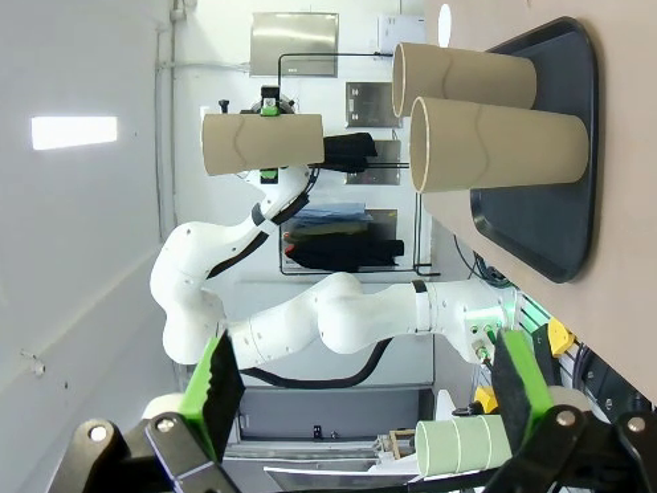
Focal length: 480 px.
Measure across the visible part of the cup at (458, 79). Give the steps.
Actual size ≈ 16.7 cm
Endpoints: (392, 79), (535, 79)
Size in the image = 535 − 392 = 143 px
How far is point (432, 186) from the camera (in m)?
0.408
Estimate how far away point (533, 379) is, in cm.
11.0
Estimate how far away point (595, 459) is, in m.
0.087
